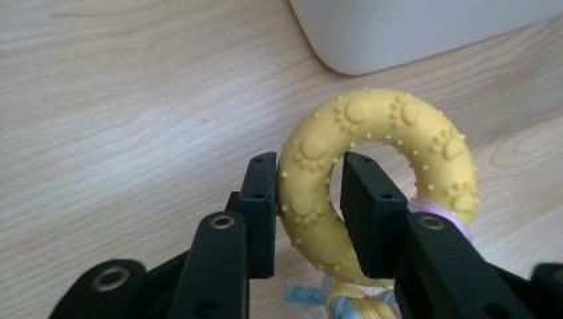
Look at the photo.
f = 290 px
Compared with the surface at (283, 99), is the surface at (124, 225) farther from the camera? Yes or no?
no
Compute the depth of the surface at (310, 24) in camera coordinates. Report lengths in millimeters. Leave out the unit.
197
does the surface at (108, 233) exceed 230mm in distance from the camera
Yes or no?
no
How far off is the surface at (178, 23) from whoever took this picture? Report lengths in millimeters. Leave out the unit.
213
